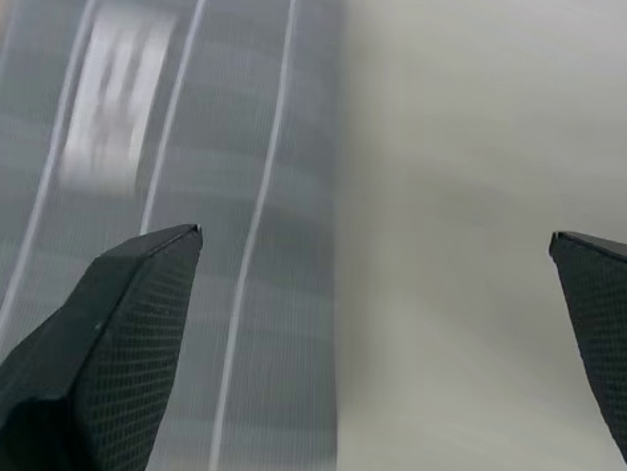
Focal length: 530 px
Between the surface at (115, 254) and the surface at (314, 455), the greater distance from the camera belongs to the surface at (314, 455).
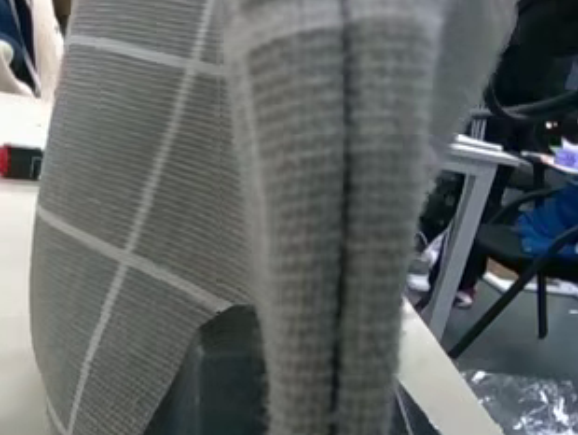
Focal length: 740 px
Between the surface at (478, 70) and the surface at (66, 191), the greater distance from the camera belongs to the surface at (66, 191).
